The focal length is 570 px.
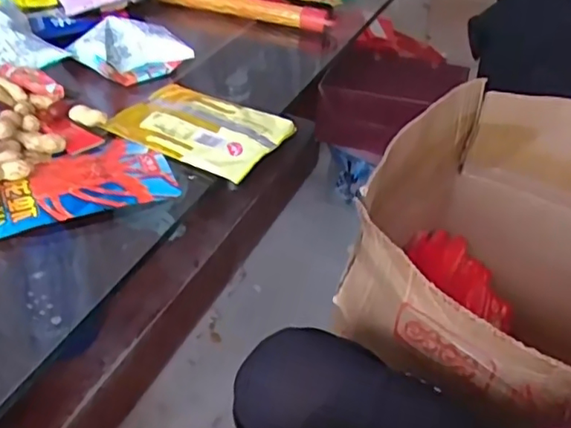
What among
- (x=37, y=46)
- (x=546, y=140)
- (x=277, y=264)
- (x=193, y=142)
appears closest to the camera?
(x=193, y=142)

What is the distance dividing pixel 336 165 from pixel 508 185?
34.8cm

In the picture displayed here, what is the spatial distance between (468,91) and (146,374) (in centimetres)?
59.2

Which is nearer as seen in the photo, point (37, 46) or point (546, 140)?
point (37, 46)

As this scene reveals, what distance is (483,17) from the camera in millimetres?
736

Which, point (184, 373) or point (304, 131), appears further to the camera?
point (304, 131)

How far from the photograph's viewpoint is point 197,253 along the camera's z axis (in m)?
0.91

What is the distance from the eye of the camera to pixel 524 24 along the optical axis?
70.9 cm

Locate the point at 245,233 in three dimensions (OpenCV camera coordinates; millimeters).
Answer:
(-66, 32, 948)

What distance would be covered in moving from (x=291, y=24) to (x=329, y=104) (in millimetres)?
297

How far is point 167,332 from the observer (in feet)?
2.88

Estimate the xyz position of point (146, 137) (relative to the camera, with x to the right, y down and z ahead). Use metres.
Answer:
(-0.123, -0.068, 0.508)

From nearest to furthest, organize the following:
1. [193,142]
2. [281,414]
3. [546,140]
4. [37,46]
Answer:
[281,414], [193,142], [37,46], [546,140]

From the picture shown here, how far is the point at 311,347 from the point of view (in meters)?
0.44

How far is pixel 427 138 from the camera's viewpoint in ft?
2.33

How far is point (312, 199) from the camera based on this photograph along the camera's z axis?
106.6 cm

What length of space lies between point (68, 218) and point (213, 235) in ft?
1.61

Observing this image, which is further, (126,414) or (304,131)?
(304,131)

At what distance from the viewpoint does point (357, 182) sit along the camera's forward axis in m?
1.03

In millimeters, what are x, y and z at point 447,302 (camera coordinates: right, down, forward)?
(136, 75, 483)

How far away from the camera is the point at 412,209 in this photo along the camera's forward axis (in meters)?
0.78

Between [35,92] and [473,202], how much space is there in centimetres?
59.1

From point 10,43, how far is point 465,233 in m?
0.64
